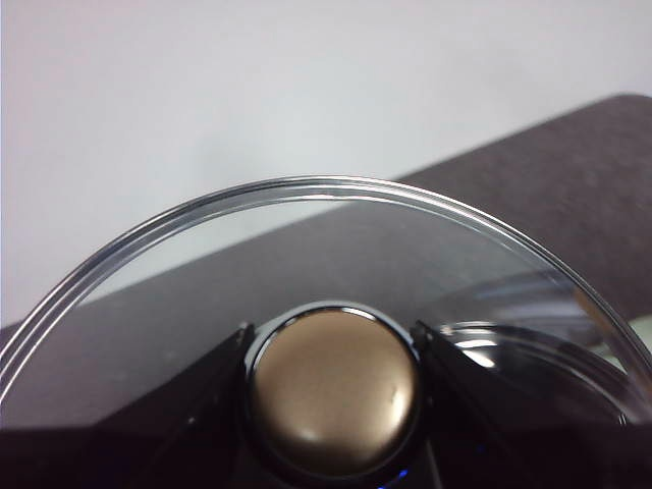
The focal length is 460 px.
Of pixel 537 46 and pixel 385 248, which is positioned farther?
pixel 537 46

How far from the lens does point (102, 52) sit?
23.36 inches

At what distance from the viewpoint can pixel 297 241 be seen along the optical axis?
2.544ft

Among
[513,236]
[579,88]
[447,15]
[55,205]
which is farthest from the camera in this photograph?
[579,88]

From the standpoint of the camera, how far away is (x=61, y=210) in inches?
26.25

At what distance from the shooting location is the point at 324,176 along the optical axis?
7.03 inches

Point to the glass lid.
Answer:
(306, 255)

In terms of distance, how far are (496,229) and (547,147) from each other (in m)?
0.775

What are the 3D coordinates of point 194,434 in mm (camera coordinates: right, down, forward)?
(-26, 36, 88)

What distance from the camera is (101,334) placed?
0.692 meters

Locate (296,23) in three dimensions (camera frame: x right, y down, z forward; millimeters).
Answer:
(-52, -312, 655)

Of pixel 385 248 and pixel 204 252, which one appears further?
pixel 204 252

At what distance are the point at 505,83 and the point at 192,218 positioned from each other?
811mm

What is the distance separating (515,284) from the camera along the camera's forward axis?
18.6 cm

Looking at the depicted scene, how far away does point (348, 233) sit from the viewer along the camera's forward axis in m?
0.764

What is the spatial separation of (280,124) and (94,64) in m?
0.261

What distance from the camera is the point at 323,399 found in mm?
96

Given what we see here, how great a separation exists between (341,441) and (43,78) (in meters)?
0.664
